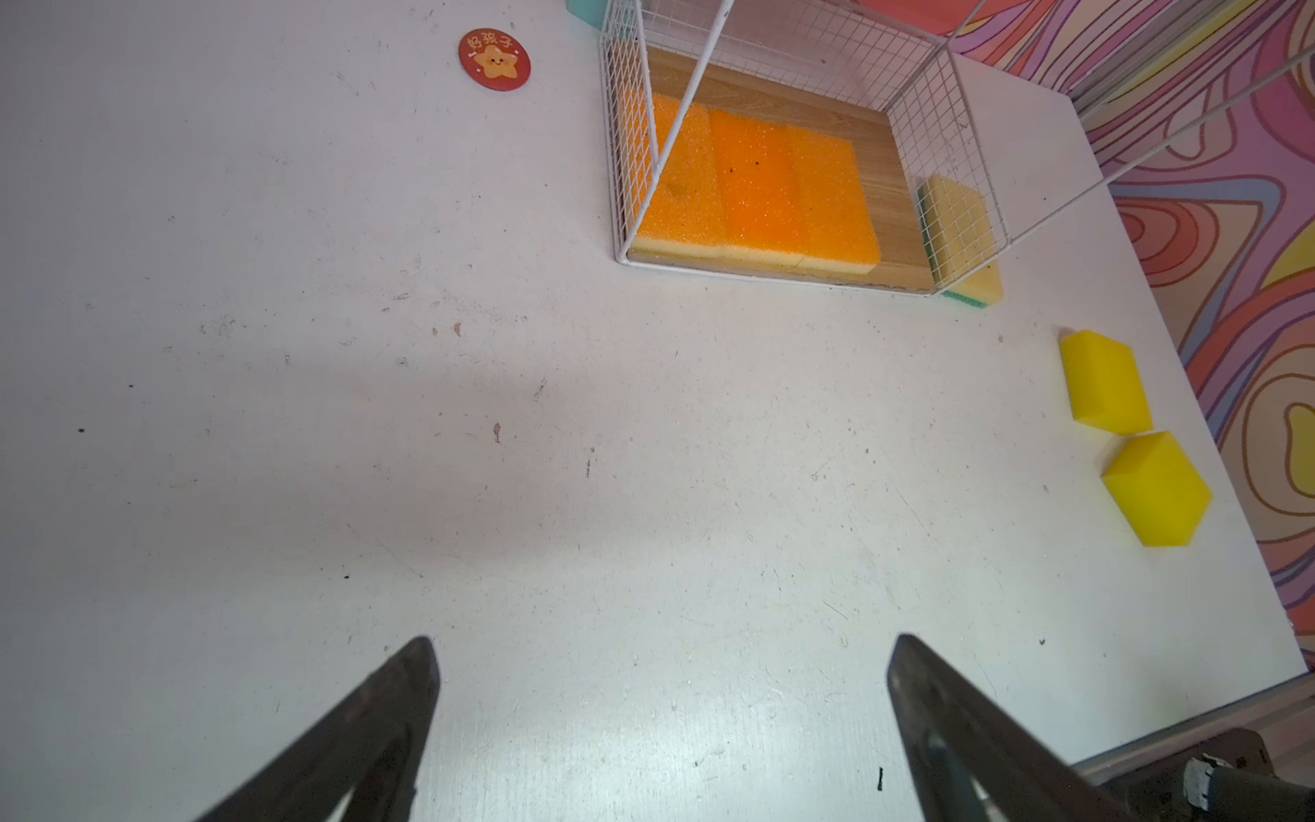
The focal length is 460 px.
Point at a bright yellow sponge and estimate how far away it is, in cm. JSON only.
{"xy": [1161, 494], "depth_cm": 41.8}
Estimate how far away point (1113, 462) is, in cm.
45.1
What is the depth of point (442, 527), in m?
0.244
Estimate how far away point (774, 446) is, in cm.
32.7
